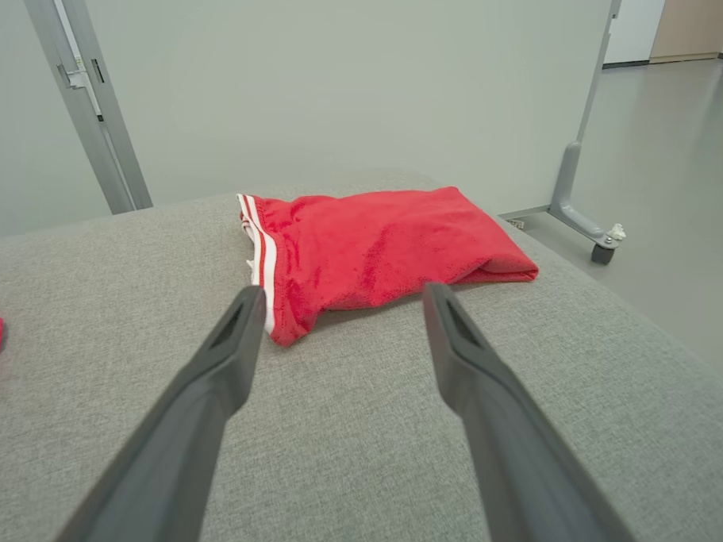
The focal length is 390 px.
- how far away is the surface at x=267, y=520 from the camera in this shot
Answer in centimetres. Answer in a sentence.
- The camera sees the surface at x=267, y=520 at a depth of 17.2 centimetres.
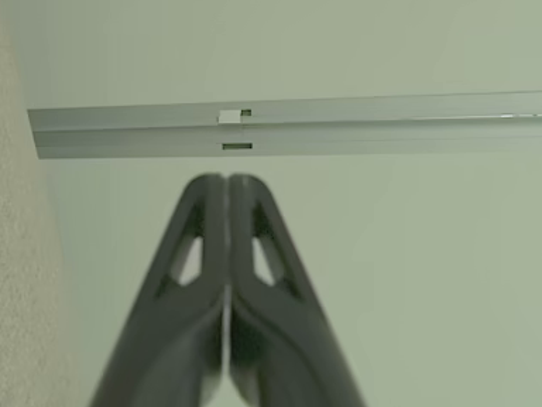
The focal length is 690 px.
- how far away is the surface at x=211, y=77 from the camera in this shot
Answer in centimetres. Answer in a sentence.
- The camera sees the surface at x=211, y=77 at a depth of 73.1 centimetres.
